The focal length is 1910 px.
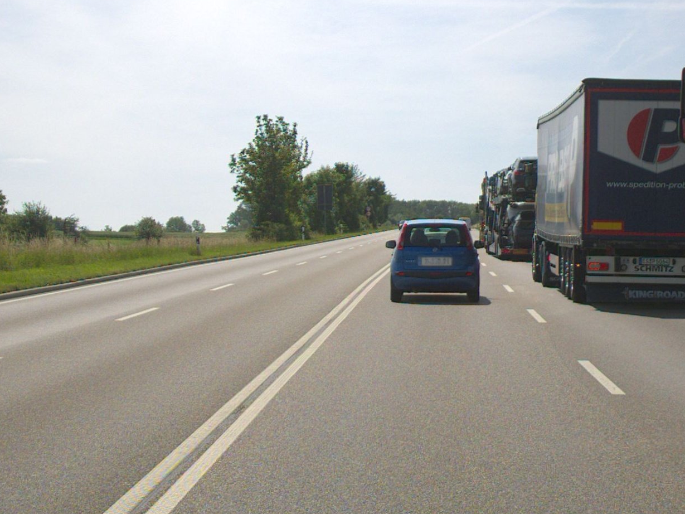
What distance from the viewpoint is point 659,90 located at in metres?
32.5

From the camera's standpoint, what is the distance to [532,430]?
1410 centimetres

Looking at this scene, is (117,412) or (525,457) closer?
(525,457)

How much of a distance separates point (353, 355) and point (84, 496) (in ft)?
36.7

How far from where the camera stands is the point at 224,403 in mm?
15863

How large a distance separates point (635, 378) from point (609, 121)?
547 inches

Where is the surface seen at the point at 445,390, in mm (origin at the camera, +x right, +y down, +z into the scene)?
(927, 1198, 17283)

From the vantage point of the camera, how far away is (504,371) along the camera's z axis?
1955cm

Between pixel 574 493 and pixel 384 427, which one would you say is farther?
pixel 384 427

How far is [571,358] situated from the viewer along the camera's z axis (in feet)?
70.8

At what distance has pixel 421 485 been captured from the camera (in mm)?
11086

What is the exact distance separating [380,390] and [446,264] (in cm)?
1707

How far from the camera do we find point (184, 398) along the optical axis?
16.4 meters

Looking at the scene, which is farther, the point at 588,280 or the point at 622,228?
the point at 588,280

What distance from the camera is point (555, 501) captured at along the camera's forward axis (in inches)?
416

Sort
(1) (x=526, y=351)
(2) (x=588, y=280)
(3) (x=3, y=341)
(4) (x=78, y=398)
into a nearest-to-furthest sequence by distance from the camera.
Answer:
(4) (x=78, y=398)
(1) (x=526, y=351)
(3) (x=3, y=341)
(2) (x=588, y=280)

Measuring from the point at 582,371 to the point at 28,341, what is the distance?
7.75 metres

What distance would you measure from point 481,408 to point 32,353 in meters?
7.60

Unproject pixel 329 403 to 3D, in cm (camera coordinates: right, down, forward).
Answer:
(-11, 121, 1592)

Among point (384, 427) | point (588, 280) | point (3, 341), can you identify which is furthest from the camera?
point (588, 280)

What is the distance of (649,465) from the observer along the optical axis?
12105 millimetres

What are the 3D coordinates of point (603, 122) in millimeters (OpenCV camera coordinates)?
(4386, -2251, 32076)

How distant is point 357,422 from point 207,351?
780 cm
